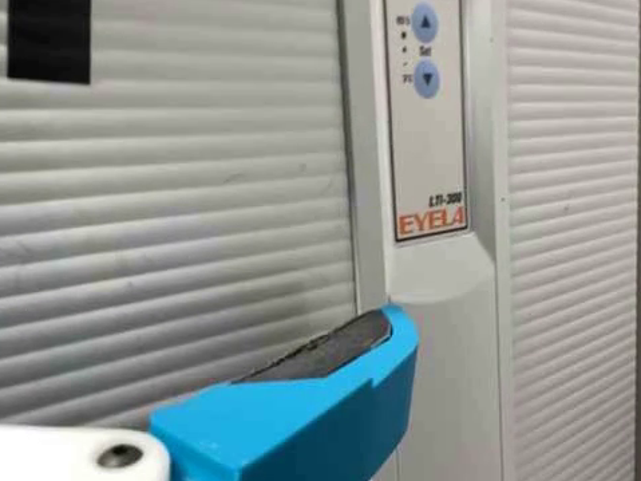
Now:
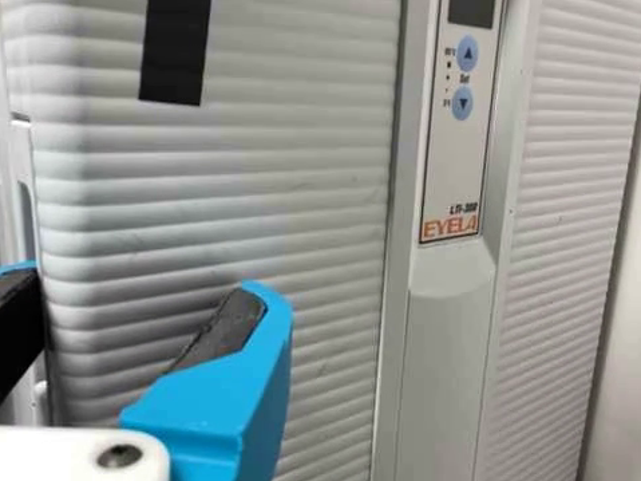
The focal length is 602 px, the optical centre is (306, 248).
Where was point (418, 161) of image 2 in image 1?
[380, 146]
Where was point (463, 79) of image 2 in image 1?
[424, 51]
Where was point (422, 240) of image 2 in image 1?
[398, 237]
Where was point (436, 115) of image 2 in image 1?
[396, 93]
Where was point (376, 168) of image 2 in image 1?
[329, 154]
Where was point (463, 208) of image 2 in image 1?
[445, 199]
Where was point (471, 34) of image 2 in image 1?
[426, 0]
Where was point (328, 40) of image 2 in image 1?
[249, 8]
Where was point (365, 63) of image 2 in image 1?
[299, 34]
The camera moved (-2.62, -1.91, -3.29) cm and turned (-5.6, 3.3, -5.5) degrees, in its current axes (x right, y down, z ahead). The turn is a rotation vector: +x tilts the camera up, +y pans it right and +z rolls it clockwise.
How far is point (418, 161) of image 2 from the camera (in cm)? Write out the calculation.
Match in image 1: (380, 146)
Lens distortion: small
Without the rotation = (380, 146) rotated by (5.6, -3.3, 5.5) degrees = (359, 91)
Parallax in y = 91 - 161 = -70 px
Pixels from centre = 91 - 248 = -157 px
Depth = (focal length * move down - pixels from centre * move ahead) / parallax = (602 * (-1.91) - (-157) * (-3.29)) / (-70) = (-1149.82 - 516.53) / (-70) = -1666.35 / (-70) = 23.8 cm
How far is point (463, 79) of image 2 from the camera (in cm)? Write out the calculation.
Match in image 1: (424, 51)
Lens distortion: small
Without the rotation = (424, 51) rotated by (5.6, -3.3, 5.5) degrees = (414, -3)
Parallax in y = -3 - 79 = -82 px
Pixels from centre = -3 - 248 = -251 px
Depth = (focal length * move down - pixels from centre * move ahead) / parallax = (602 * (-1.91) - (-251) * (-3.29)) / (-82) = (-1149.82 - 825.79) / (-82) = -1975.61 / (-82) = 24.1 cm
